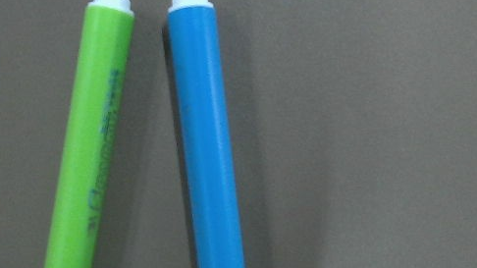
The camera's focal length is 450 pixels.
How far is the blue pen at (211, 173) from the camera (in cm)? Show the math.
Actual size ≈ 1.4 cm
Edge pixels: (187, 176), (232, 171)
Size in pixels = sqrt((232 - 187)^2 + (176 - 171)^2) = 45 px
Distance = focal length * actual size / size in pixels = 450 * 1.4 / 45 = 14.0 cm
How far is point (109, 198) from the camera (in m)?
0.159
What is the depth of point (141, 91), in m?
0.158
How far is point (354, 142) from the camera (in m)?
0.159
